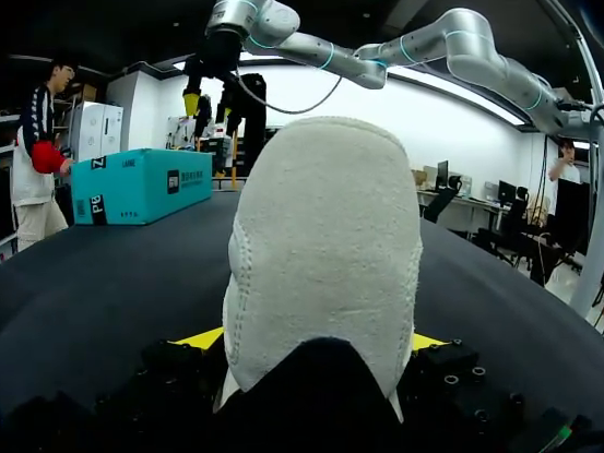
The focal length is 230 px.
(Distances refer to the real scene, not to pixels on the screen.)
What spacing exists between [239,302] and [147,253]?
0.913 ft

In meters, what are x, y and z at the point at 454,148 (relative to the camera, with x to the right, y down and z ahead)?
(2.521, -1.352, 3.084)

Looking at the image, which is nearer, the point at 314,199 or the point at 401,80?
the point at 314,199

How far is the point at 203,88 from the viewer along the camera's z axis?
291.2 centimetres

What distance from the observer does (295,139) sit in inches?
2.72

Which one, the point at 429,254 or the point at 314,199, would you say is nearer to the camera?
the point at 314,199

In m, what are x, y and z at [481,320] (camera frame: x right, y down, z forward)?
(0.165, 0.083, 0.151)

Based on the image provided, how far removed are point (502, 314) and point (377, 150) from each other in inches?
8.93

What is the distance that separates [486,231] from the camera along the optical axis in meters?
2.30

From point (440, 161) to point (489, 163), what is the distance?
1.23 meters

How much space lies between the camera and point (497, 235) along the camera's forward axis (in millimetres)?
2151

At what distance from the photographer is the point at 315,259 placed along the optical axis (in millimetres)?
64

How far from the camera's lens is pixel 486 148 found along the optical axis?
3045 millimetres

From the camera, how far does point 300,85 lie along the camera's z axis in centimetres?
288.9

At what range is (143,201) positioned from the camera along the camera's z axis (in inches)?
15.10

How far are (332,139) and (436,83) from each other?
384.9cm

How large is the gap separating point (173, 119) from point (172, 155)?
343.4 centimetres

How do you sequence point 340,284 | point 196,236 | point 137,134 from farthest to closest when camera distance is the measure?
point 137,134 → point 196,236 → point 340,284

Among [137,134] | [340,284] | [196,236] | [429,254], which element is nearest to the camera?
[340,284]

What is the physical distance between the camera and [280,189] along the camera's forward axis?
0.07m

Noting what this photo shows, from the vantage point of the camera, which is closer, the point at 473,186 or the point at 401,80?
the point at 401,80

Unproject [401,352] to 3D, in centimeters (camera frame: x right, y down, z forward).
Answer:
(3.3, 4.1, 6.3)

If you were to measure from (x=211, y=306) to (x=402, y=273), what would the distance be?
0.16 m
